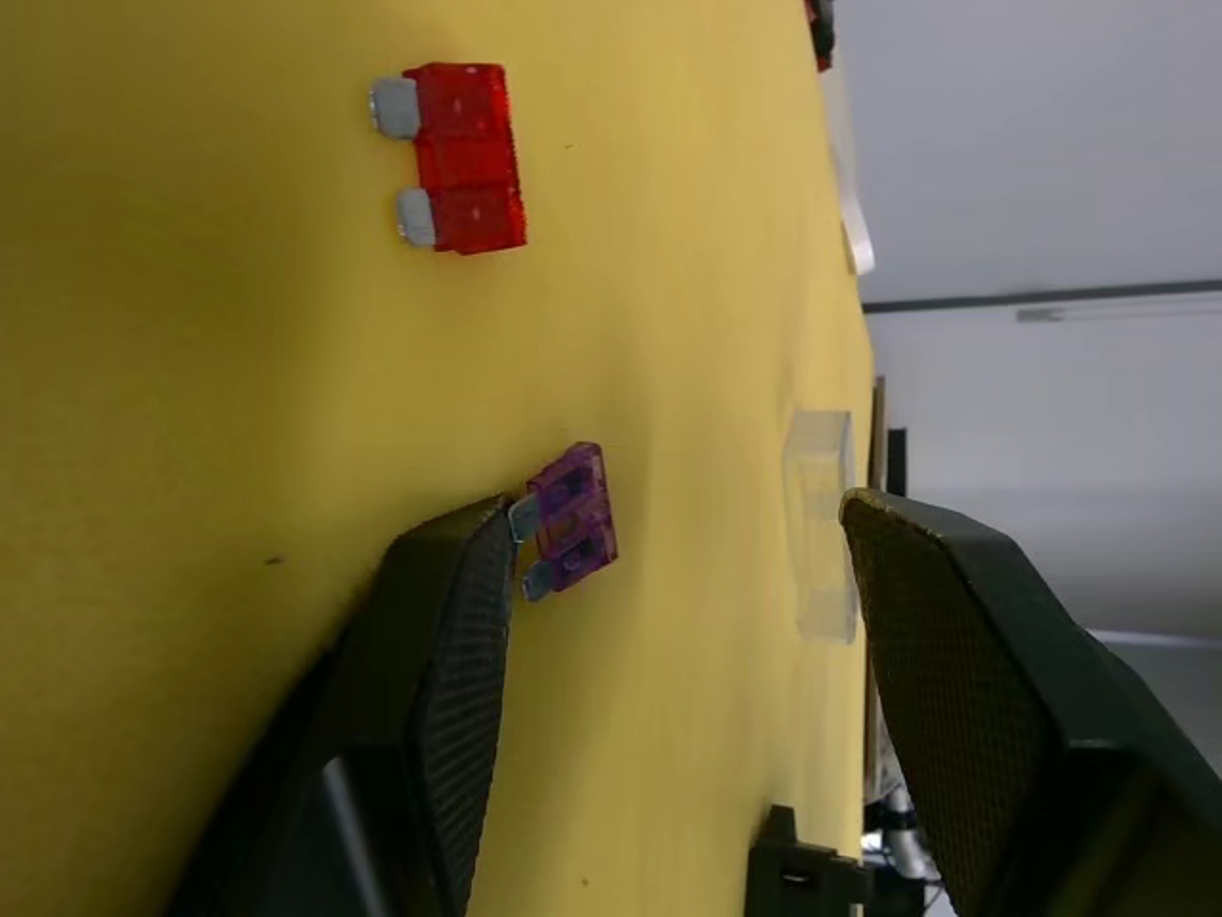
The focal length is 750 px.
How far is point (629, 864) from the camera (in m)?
0.13
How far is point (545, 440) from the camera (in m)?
0.11
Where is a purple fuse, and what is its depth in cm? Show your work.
Pixel: (562, 511)
Edges: (552, 463), (572, 584)
Span in the image = √((572 - 552)² + (584 - 463)²) = 123 px
Actual span ≈ 1.7 cm
Distance from the camera = focal length × actual span / span in the image = 750 × 1.7 / 123 = 10.4 cm
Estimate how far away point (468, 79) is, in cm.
8.0
